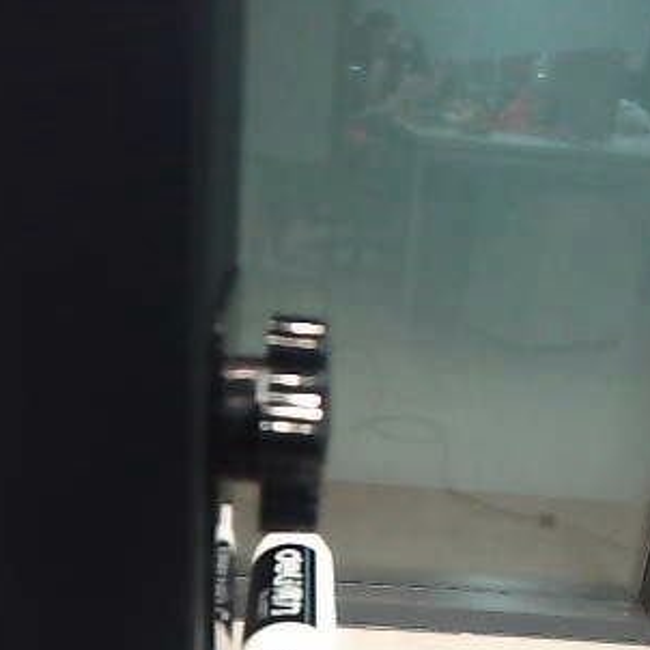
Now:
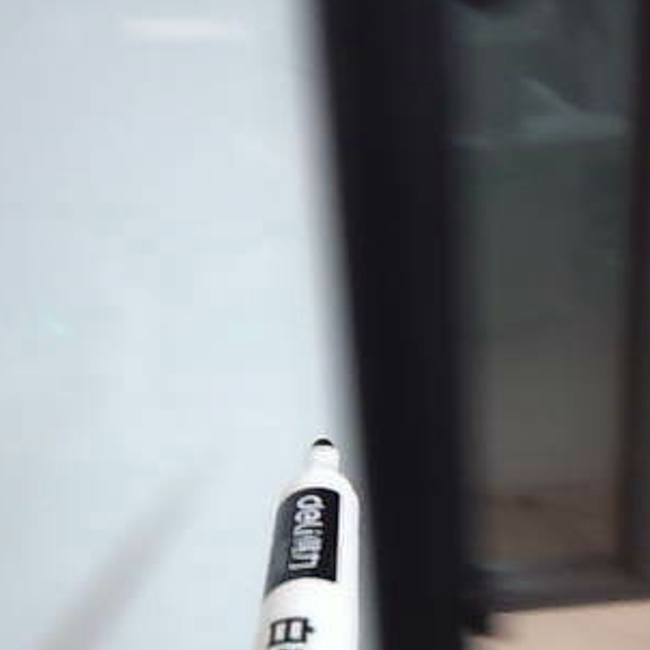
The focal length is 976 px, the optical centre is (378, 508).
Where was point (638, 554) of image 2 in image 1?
out of view
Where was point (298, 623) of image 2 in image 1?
moved
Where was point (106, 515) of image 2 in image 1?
out of view
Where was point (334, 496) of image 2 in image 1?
moved
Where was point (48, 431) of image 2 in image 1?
out of view
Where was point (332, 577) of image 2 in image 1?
moved
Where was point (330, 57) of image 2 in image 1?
out of view
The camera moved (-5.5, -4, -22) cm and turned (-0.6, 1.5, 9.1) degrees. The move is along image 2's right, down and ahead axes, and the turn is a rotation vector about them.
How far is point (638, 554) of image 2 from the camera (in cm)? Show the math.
In image 1: out of view, so can't triangulate
Depth ~ 204.2 cm
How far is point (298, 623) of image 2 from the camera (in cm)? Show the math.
In image 1: it moved, so can't triangulate
Depth ~ 13.0 cm
